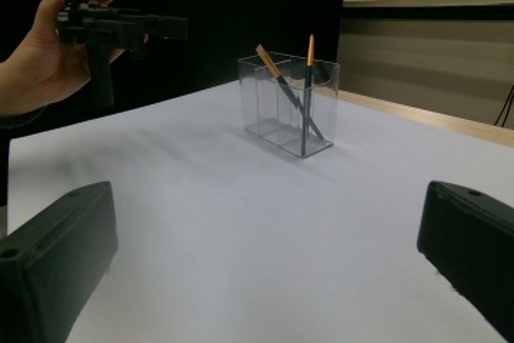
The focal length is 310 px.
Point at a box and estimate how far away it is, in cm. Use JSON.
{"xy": [294, 125], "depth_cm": 36.3}
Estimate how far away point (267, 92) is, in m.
0.380
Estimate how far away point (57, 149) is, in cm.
46.5
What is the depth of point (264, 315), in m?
0.201
